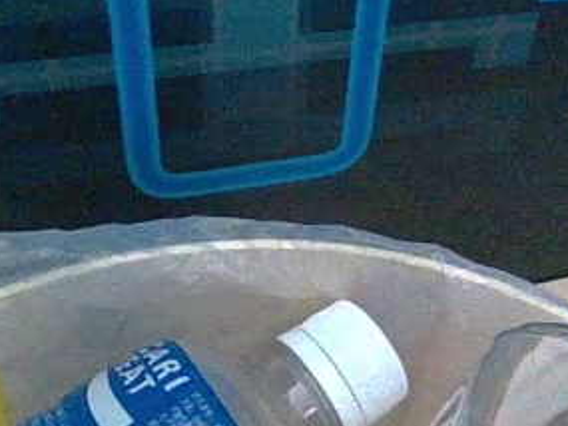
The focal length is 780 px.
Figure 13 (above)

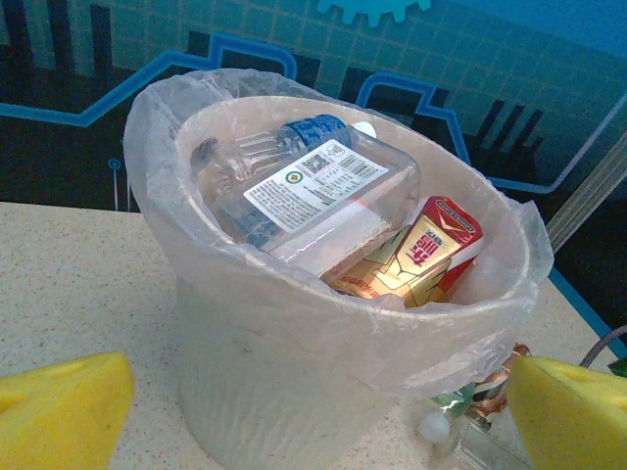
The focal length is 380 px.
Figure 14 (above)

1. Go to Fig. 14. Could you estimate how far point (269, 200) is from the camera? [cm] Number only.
25.2
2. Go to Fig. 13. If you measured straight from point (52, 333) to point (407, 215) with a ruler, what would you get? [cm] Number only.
32.2
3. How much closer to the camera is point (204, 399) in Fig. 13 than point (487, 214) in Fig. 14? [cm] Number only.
13.9
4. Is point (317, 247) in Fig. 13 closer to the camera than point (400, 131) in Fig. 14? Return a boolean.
True
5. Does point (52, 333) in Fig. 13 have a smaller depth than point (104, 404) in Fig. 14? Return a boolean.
False
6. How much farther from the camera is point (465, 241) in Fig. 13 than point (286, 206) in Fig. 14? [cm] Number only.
27.1
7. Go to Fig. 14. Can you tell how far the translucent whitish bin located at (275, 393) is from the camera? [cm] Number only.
25.0
